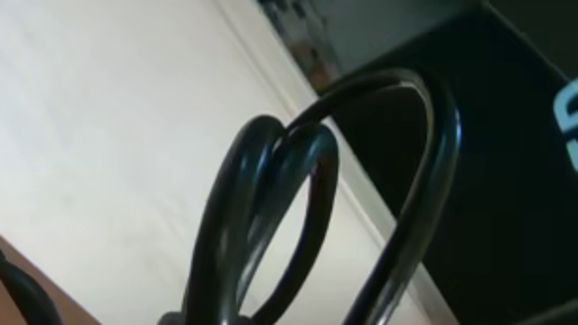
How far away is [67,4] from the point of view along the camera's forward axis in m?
0.538

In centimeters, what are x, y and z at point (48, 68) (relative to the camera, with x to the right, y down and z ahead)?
(-23.5, -9.1, 57.2)

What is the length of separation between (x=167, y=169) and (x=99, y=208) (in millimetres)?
96

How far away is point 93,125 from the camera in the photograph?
0.617m

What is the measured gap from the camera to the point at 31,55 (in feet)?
1.842

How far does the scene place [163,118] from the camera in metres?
0.623

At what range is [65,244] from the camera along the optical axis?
70.7cm

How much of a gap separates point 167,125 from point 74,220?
6.67 inches

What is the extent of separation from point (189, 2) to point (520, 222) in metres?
0.551

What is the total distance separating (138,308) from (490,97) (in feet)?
1.657

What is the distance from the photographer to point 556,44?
0.706m

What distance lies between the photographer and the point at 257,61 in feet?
1.980

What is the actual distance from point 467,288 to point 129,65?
60.4cm

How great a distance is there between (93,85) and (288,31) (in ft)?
0.692

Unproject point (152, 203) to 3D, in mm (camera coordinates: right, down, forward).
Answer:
(-157, 46, 688)

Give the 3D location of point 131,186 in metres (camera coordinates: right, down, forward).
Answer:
(-0.176, 0.026, 0.669)

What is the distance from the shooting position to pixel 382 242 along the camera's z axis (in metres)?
0.780

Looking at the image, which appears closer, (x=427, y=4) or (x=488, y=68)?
(x=427, y=4)

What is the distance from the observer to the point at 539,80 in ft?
2.398
